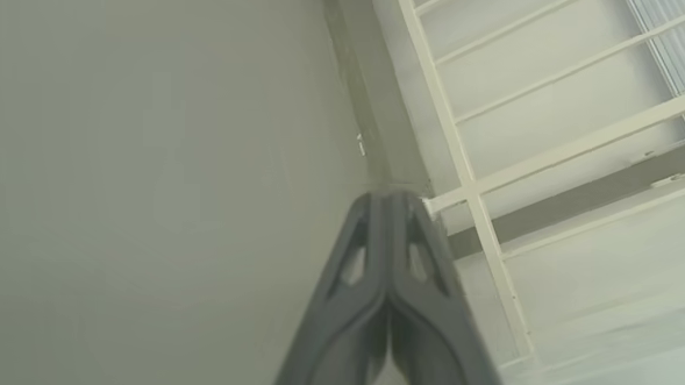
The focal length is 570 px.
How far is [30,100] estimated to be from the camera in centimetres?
73.8

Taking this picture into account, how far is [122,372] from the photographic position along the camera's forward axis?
72.3 cm

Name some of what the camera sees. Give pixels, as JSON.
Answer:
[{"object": "white rack", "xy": [590, 49]}]

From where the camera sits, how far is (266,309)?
0.963 metres

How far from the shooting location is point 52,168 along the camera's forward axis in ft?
2.408

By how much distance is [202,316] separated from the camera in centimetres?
84.9

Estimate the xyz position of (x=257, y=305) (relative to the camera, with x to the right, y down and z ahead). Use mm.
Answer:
(-129, 176, 948)

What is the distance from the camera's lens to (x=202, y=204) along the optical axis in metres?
0.923

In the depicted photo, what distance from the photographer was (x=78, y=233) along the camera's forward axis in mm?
733

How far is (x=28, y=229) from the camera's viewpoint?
2.239ft

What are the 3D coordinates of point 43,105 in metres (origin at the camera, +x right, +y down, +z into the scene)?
(-0.378, -0.112, 0.752)
